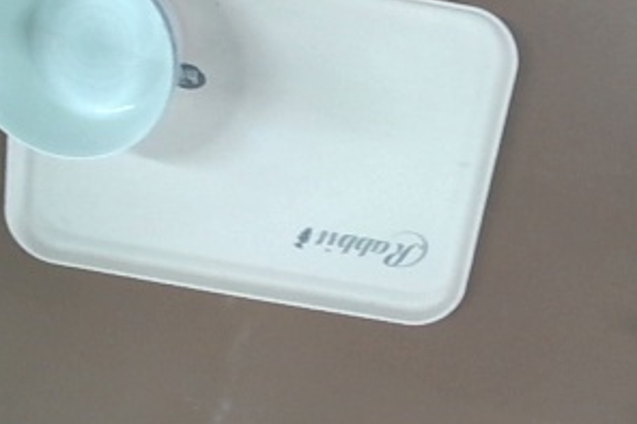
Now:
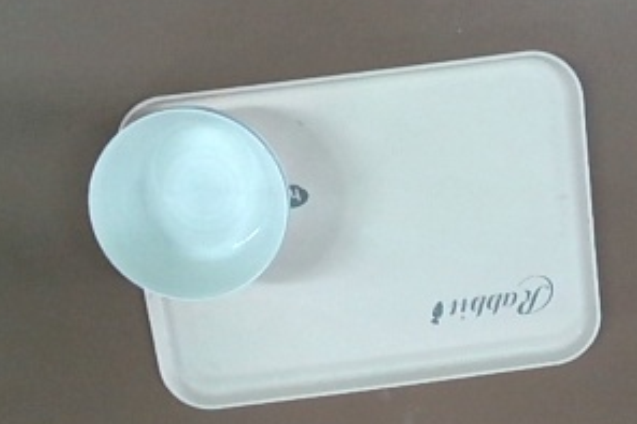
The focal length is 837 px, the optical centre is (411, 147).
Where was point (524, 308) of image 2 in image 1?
[391, 260]
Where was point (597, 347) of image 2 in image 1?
[451, 319]
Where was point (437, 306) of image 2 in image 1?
[305, 232]
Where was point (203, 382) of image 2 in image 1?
[48, 233]
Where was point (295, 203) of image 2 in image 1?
[189, 85]
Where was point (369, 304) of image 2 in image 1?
[236, 208]
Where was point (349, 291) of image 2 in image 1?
[220, 190]
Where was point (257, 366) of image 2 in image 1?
[106, 234]
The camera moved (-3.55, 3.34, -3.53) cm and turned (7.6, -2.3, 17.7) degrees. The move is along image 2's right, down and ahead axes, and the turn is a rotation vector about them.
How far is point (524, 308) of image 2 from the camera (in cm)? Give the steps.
Match in image 1: (391, 260)
Lens distortion: small
Without the rotation = (391, 260) rotated by (-7.6, 2.3, -17.7) degrees = (478, 370)
Parallax in y = 370 − 308 = 62 px
Pixels from centre = 370 − 147 = 223 px
Depth = (focal length × move down − pixels from centre × move ahead) ÷ parallax = (837 × 3.34 − 223 × (-3.53)) ÷ 62 = (2795.58 − (-787.19)) ÷ 62 = 3582.77 ÷ 62 = 57.8 cm
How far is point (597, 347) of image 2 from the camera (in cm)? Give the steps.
Match in image 1: (451, 319)
Lens distortion: small
Without the rotation = (451, 319) rotated by (-7.6, 2.3, -17.7) degrees = (556, 411)
Parallax in y = 411 − 347 = 64 px
Pixels from centre = 411 − 147 = 264 px
Depth = (focal length × move down − pixels from centre × move ahead) ÷ parallax = (837 × 3.34 − 264 × (-3.53)) ÷ 64 = (2795.58 − (-931.92)) ÷ 64 = 3727.5 ÷ 64 = 58.2 cm
